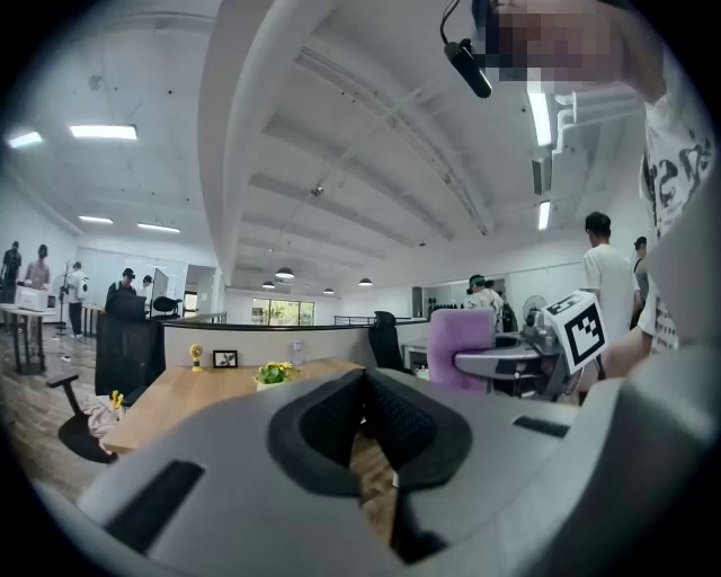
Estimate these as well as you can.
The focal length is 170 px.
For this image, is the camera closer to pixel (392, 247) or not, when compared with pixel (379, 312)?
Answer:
Nope.
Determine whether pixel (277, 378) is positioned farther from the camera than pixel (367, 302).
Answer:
Nope.
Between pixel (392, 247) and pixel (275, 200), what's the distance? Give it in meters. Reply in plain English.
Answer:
4.10 m or so.
